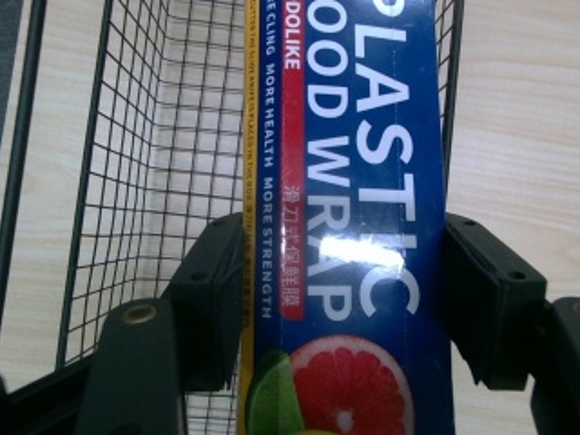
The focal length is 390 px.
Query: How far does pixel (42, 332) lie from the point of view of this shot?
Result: Roughly 9.1 inches.
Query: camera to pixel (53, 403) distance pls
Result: Maybe 2.5 inches.
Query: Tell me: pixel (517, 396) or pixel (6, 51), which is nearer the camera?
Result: Looks like pixel (517, 396).
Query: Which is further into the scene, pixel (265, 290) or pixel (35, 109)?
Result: pixel (35, 109)
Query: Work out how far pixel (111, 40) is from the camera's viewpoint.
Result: It's roughly 9.3 inches from the lens.
